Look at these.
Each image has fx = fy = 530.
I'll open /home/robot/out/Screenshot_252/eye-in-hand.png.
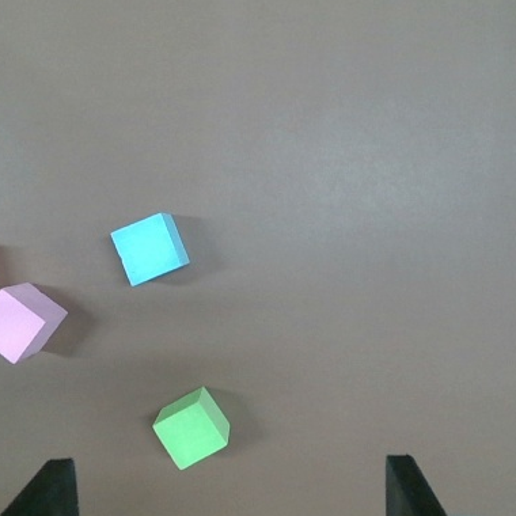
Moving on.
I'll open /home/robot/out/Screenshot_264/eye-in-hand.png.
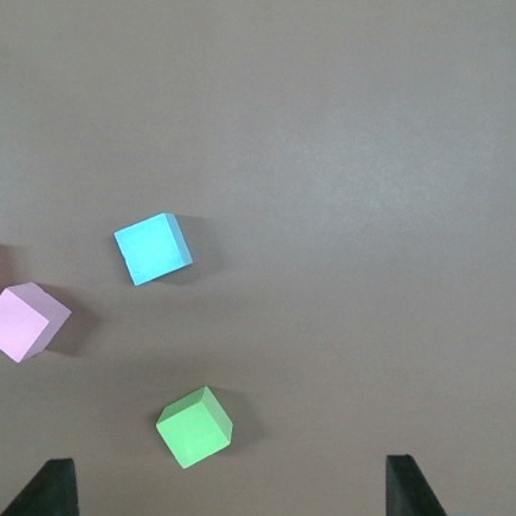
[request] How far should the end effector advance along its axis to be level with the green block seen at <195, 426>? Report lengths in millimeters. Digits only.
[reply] 395
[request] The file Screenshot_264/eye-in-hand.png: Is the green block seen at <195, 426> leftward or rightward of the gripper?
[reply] left
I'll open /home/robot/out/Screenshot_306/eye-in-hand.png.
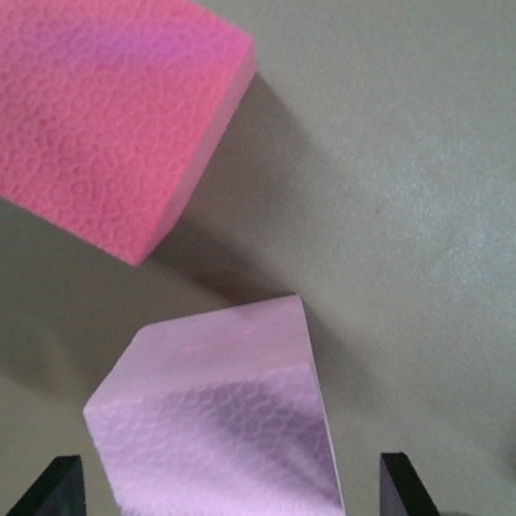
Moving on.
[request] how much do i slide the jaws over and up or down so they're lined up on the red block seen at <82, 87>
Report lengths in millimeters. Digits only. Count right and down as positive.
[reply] -30, -105
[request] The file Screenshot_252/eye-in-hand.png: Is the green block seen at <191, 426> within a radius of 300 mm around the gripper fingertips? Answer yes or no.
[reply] no
